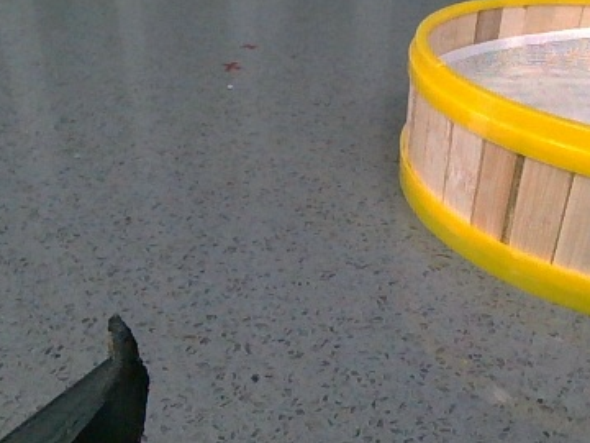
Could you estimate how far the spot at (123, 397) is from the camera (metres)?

It's about 0.091 m away.

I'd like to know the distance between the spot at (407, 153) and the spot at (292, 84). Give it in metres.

Approximately 0.156 m.

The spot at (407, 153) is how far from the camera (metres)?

0.291 m.

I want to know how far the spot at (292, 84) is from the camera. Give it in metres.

0.426 m from the camera.

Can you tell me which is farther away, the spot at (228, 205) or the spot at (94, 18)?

It's the spot at (94, 18).

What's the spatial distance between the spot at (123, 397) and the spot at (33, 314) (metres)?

Straight line: 0.152 m.

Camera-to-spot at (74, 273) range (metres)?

Approximately 0.248 m.

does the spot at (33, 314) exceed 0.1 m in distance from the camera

yes

